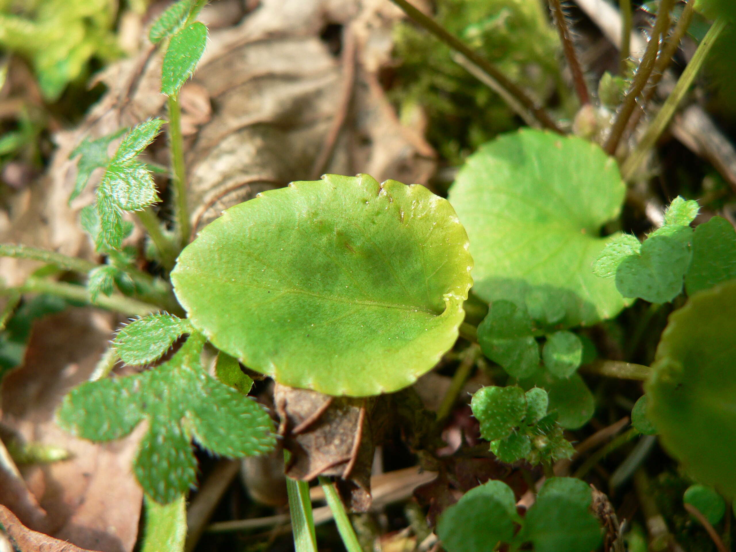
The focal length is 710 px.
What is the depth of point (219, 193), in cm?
7.8
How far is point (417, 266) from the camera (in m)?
0.062
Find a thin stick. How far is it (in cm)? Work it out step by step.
Location: (673, 101)
Opposite edges: (624, 179), (723, 20)
Apparent span = √((723 - 624)² + (179 - 20)²) = 187 px
True span ≈ 1.9 cm
Distance = focal length × true span / apparent span = 710 × 1.9 / 187 = 7.2 cm
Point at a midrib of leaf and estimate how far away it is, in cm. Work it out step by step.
Location: (347, 300)
Opposite edges: (238, 284), (440, 313)
Apparent span = √((440 - 238)² + (313 - 284)²) = 204 px
True span ≈ 1.8 cm
Distance = focal length × true span / apparent span = 710 × 1.8 / 204 = 6.3 cm
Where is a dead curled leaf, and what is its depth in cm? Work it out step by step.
Location: (328, 439)
Opposite edges: (277, 383), (369, 507)
Apparent span = √((369 - 277)² + (507 - 383)²) = 154 px
True span ≈ 1.3 cm
Distance = focal length × true span / apparent span = 710 × 1.3 / 154 = 6.0 cm
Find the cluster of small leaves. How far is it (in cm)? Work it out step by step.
Location: (168, 408)
Opposite edges: (84, 383), (266, 451)
Apparent span = √((266 - 84)² + (451 - 383)²) = 194 px
True span ≈ 1.5 cm
Distance = focal length × true span / apparent span = 710 × 1.5 / 194 = 5.5 cm
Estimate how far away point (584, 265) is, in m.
0.068
